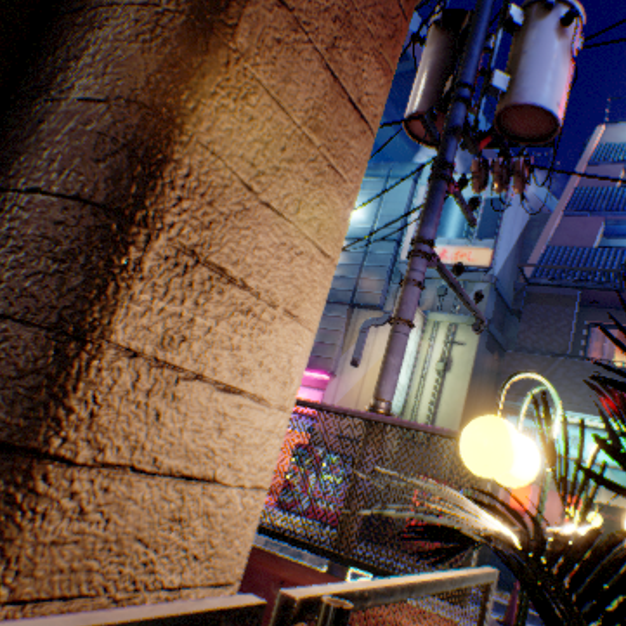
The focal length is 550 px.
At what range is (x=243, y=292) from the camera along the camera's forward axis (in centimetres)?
240

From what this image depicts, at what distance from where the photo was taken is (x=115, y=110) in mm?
2054

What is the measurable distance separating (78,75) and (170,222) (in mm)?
641

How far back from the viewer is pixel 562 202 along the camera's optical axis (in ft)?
53.4

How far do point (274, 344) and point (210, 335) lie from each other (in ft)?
1.29

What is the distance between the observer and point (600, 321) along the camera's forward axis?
13420mm

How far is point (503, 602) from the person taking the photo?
1059 centimetres

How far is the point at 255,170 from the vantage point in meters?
2.39

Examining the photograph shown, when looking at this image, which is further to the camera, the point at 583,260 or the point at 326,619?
the point at 583,260

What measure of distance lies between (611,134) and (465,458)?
2172cm

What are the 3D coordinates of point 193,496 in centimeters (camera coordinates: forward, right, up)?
(229, -46, -73)

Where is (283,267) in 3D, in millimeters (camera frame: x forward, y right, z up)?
(2593, -118, 205)

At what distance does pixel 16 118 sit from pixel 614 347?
566 inches

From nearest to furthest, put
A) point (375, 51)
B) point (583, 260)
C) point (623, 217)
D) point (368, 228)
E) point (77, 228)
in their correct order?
point (77, 228), point (375, 51), point (583, 260), point (623, 217), point (368, 228)

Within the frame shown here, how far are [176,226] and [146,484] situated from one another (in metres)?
0.93

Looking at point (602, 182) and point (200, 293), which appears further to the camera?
point (602, 182)

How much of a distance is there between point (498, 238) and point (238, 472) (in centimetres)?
1678

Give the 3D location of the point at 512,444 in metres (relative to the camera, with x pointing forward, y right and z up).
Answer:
(2.34, 0.88, -0.58)

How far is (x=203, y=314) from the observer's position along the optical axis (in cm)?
224

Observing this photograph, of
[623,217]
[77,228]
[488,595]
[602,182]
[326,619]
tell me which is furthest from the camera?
[602,182]

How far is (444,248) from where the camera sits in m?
18.2

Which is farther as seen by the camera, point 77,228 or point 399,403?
point 399,403

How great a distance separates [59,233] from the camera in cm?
194
